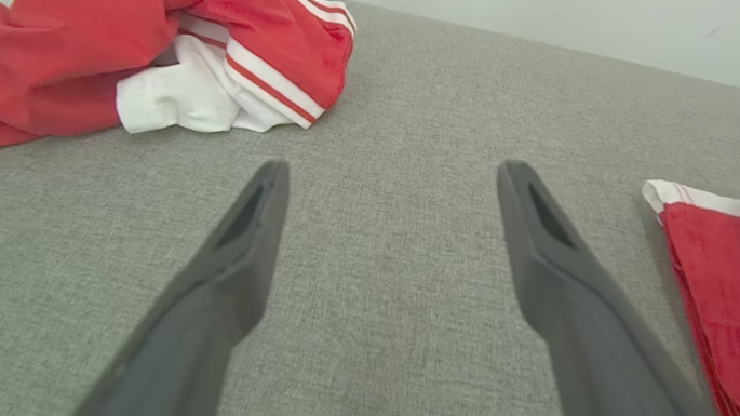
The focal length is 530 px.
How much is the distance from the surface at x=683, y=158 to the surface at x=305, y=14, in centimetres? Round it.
Roughly 23 centimetres.
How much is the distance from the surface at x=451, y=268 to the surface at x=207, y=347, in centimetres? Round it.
Roughly 16 centimetres.
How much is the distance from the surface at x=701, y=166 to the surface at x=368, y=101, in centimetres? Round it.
Roughly 20 centimetres.
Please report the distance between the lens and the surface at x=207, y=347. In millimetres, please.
It's 75 millimetres away.
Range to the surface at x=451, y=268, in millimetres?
Maybe 222 millimetres.
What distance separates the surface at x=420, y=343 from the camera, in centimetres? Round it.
Around 20 centimetres.
